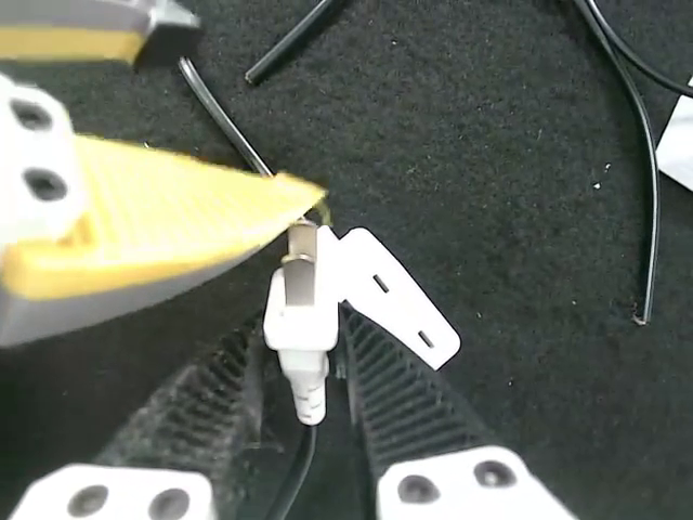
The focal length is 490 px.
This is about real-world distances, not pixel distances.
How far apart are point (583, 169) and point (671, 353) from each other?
75 mm

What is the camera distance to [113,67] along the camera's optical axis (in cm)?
16.1

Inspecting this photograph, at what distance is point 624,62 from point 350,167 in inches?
4.38

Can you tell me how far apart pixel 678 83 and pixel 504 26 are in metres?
0.062

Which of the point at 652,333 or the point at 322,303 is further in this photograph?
the point at 652,333

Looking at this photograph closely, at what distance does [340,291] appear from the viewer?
5.83 inches

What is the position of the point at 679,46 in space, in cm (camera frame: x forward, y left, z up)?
(19.1, -13.2, 8.1)

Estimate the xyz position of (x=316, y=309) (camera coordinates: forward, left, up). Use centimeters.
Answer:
(10.6, 0.5, -1.2)

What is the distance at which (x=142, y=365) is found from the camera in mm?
157

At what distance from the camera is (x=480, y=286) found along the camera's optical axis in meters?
0.173

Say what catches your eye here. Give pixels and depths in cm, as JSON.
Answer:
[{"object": "white two-prong plug", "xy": [296, 308], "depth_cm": 10.5}, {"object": "flat white outlet socket", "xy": [394, 303], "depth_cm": 14.9}]

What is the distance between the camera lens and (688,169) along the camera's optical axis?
17.5cm

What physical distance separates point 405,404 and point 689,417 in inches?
5.92

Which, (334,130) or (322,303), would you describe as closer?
(322,303)

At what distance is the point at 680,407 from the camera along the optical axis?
180 mm

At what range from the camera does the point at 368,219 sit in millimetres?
169

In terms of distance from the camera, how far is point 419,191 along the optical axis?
0.173 meters
